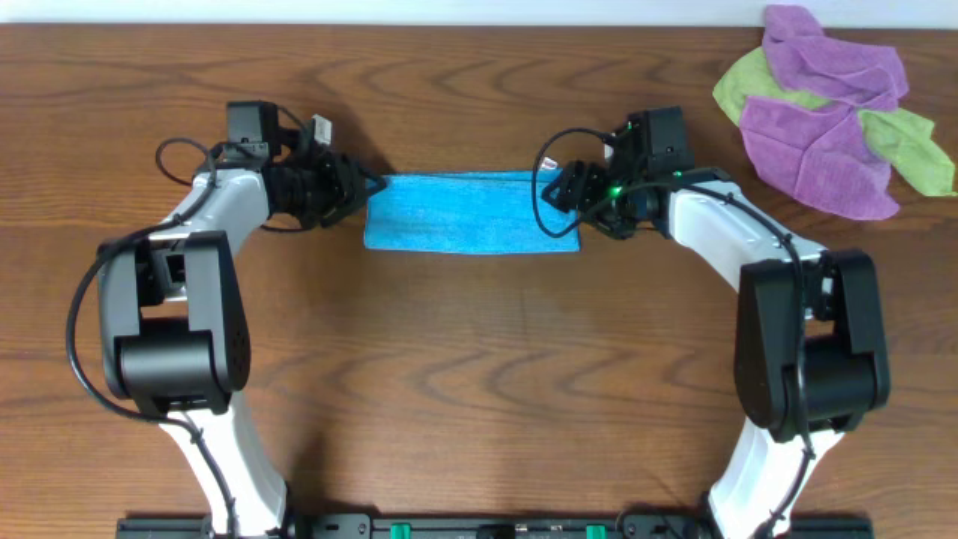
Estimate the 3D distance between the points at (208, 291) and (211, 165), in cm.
24.3
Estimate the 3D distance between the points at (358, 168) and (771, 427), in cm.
58.9
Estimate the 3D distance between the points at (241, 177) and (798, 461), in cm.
56.0
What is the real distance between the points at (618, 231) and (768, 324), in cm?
38.6
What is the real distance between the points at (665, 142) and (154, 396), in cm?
55.0
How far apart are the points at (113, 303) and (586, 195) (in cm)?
53.2
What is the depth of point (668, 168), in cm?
74.2
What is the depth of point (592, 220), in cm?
85.8
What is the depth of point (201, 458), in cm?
57.9
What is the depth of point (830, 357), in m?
0.501
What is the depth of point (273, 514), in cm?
66.1
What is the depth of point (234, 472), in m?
0.597
